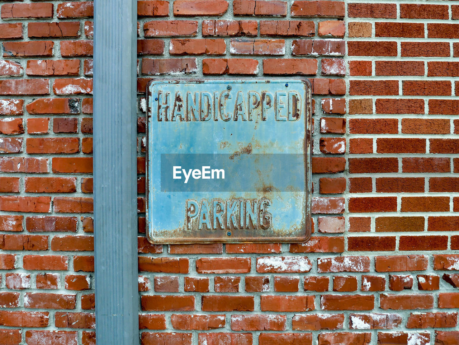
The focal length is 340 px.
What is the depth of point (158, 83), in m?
1.275
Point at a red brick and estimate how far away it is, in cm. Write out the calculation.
Location: (168, 66)
Edges: (142, 66), (196, 65)
Size in the image = √((196 − 142)² + (66 − 65)²) = 54 px
Actual size ≈ 20.3 cm
Distance = focal length × actual size / size in the image = 340 × 20.3 / 54 = 127.8 cm
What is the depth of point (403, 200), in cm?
129.9
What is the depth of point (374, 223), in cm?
129.7
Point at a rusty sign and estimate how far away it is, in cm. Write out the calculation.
Location: (229, 162)
Edges: (147, 200), (310, 121)
Size in the image = √((310 − 147)² + (200 − 121)²) = 181 px
Actual size ≈ 67.0 cm
Distance = focal length × actual size / size in the image = 340 × 67.0 / 181 = 125.9 cm
